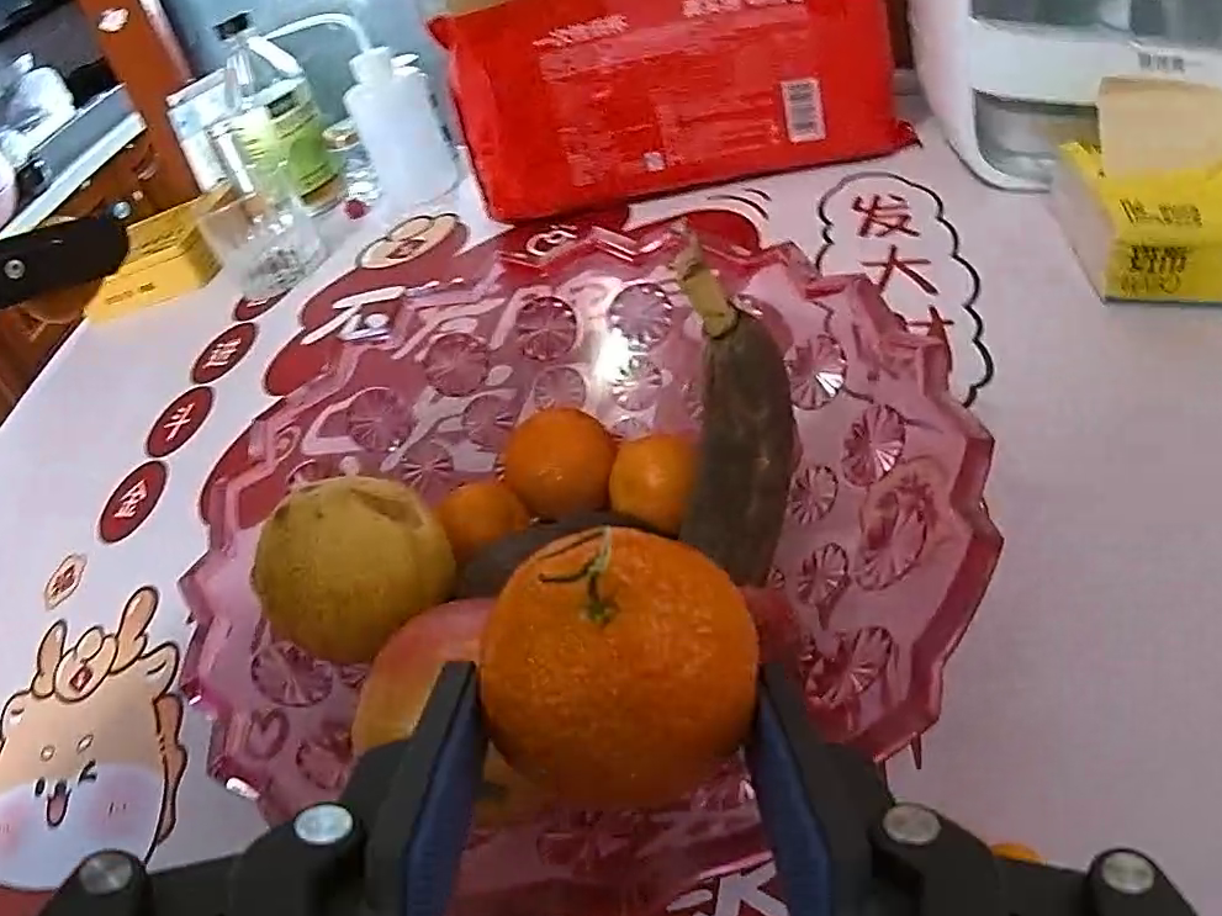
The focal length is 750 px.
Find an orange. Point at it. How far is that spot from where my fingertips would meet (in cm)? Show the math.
Where the fingertips would meet: pixel (620, 691), depth ≈ 12.9 cm
Orange: pixel (614, 645), depth ≈ 10.4 cm
Forward = object depth − fingertip depth = 10.4 − 12.9 = -2.5 cm
Right of the fingertips ≈ -0.1 cm
Down from the fingertips ≈ -1.4 cm
Total distance = √(forward² + right² + down²) = √((-2.5)² + (-0.1)² + (-1.4)²) = 2.9 cm
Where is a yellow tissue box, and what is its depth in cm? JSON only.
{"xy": [1204, 216], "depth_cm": 27.6}
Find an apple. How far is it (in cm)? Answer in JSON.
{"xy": [443, 634], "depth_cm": 17.8}
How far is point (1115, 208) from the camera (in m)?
0.297
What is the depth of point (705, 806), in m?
0.176
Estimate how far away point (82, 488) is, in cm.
43.0
